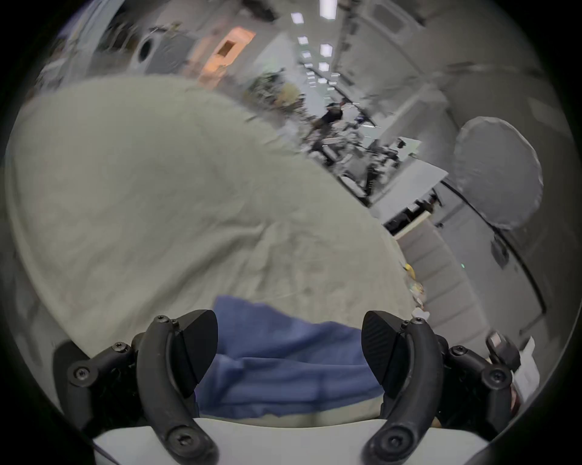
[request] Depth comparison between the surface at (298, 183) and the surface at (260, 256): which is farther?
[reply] surface at (298, 183)
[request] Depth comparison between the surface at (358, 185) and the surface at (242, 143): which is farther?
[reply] surface at (358, 185)
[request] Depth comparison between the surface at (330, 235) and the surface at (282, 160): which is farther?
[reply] surface at (282, 160)
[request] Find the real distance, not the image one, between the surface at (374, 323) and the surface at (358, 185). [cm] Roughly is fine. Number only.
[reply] 306
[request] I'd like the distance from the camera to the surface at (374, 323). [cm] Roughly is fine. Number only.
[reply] 9
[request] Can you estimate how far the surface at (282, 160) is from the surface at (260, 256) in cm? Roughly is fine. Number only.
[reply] 49
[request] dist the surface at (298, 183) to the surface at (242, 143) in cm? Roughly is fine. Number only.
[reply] 24
